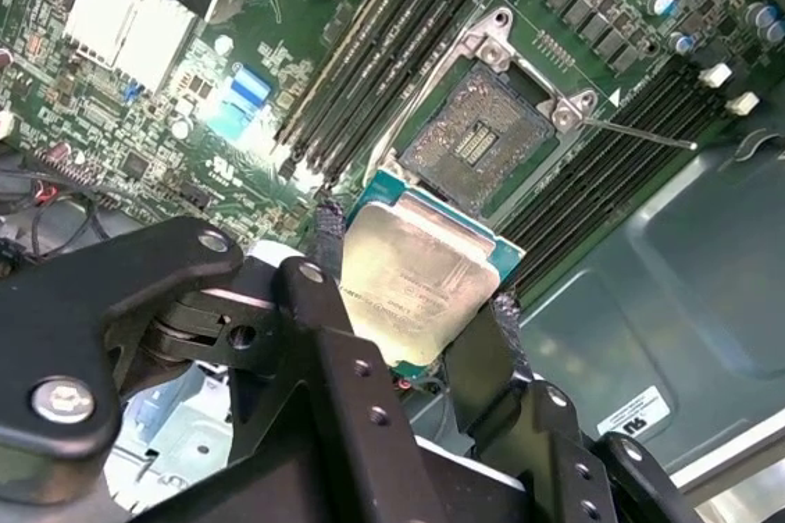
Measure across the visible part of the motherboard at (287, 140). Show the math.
Physical span: about 34.7 cm
Edges: (9, 140), (709, 140)
Apparent span = 709 - 9 = 700 px
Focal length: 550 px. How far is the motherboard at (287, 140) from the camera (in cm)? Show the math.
Depth = focal length * physical span / apparent span = 550 * 34.7 / 700 = 27.3 cm
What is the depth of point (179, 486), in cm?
30.1
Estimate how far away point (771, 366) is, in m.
0.187
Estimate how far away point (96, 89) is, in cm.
26.1
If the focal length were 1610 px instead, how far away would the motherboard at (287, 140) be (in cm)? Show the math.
Depth = focal length * physical span / apparent span = 1610 * 34.7 / 700 = 79.8 cm
